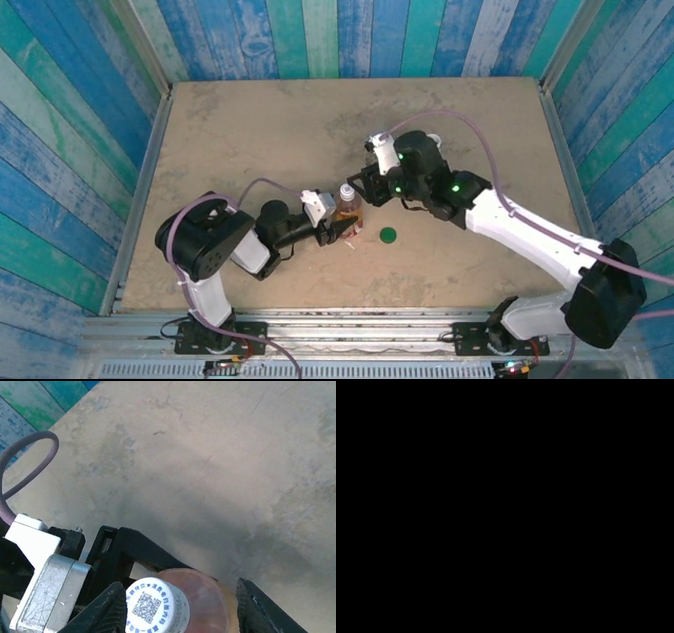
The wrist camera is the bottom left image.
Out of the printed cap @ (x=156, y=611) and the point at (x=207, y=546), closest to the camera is the printed cap @ (x=156, y=611).
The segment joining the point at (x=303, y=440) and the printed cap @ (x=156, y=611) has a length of 32.9 centimetres.
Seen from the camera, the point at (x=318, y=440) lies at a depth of 33.6 centimetres.
